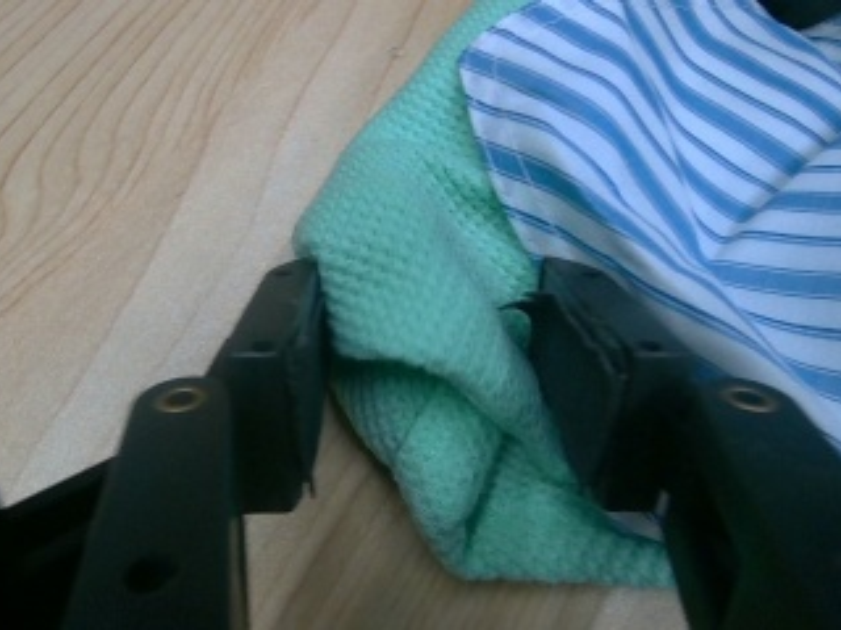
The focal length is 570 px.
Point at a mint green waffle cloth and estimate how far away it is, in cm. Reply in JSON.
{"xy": [406, 232], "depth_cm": 9.5}
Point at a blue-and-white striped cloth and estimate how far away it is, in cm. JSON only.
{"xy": [713, 145], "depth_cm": 12.1}
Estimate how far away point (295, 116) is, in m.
0.131
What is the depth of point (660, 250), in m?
0.102
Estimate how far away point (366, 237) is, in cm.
9.5
